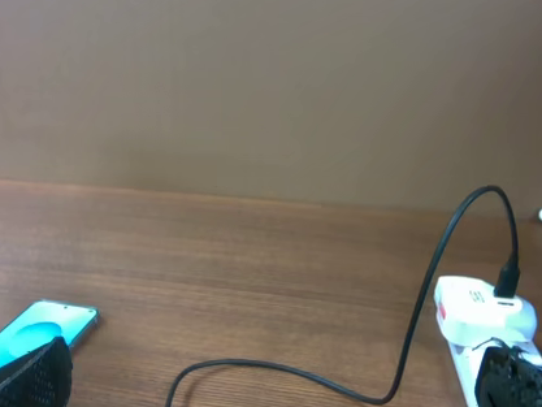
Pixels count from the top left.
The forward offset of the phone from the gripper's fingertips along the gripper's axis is 8.8 inches.
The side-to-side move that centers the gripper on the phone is 7.9 inches to the left.
